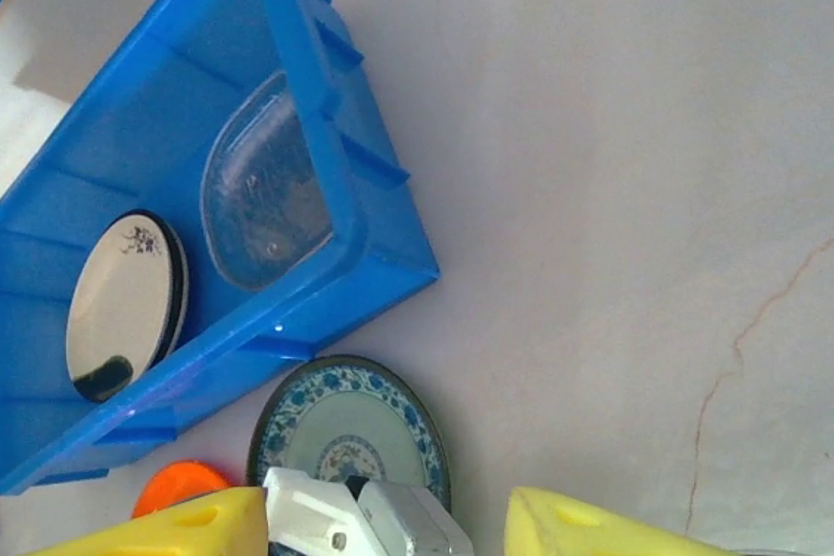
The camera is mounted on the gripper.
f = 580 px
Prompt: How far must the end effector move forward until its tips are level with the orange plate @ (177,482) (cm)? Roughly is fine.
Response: 25 centimeters

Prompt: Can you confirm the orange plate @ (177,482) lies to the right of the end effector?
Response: no

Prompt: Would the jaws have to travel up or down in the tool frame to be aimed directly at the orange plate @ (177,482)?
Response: down

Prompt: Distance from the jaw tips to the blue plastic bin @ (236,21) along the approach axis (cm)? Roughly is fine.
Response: 36 centimeters

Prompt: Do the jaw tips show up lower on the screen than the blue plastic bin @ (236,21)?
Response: yes

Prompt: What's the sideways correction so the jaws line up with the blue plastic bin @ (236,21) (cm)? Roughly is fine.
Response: left by 10 centimeters

